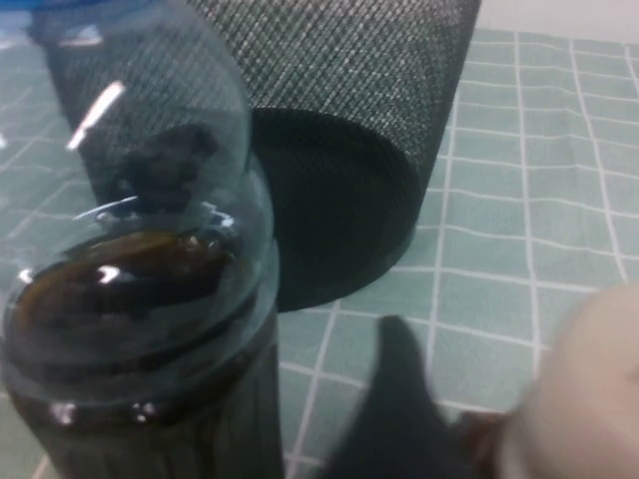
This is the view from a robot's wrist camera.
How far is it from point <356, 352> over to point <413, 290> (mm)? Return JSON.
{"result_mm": 69}
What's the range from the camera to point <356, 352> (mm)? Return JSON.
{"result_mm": 328}
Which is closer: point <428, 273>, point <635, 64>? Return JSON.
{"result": "point <428, 273>"}
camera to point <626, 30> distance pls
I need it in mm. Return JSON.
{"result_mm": 586}
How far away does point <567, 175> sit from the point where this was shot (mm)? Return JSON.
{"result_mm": 482}
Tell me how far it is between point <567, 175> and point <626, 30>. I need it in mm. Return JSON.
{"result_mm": 210}
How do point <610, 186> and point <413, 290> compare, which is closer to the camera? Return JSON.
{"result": "point <413, 290>"}
